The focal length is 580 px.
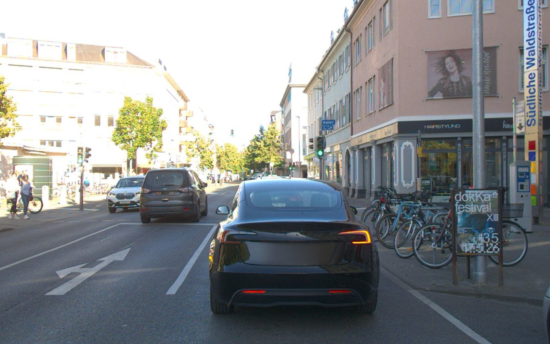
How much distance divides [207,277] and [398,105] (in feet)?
65.4

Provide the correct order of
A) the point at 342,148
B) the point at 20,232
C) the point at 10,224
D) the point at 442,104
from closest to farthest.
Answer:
the point at 20,232 → the point at 10,224 → the point at 442,104 → the point at 342,148

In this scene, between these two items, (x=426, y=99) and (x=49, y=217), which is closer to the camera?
(x=49, y=217)

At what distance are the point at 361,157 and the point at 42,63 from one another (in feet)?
185

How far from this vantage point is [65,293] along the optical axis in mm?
7503

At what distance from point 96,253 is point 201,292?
480 centimetres

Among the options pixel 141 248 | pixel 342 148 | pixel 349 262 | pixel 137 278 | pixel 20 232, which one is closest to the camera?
pixel 349 262

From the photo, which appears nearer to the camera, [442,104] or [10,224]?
[10,224]

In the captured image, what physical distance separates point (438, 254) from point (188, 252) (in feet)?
15.7

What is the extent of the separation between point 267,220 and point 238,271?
0.55m

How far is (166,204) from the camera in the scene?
17542 mm

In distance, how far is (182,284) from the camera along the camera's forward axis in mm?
7995

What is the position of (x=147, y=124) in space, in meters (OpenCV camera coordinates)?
(-9.71, -3.41, 43.70)

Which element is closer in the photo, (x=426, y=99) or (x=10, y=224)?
(x=10, y=224)

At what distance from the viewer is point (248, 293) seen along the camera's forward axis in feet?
17.5

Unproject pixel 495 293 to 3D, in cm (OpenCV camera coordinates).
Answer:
(280, 148, 733)

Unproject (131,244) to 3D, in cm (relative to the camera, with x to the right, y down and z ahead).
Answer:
(-320, 153, 1278)

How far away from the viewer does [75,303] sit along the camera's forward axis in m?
6.87

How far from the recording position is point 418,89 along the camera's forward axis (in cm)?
2657

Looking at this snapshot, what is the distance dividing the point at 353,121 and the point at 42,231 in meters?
25.2

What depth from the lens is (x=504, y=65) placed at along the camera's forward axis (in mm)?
25417

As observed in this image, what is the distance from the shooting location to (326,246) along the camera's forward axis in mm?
5605

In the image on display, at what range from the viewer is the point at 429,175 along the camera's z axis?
30.5 m
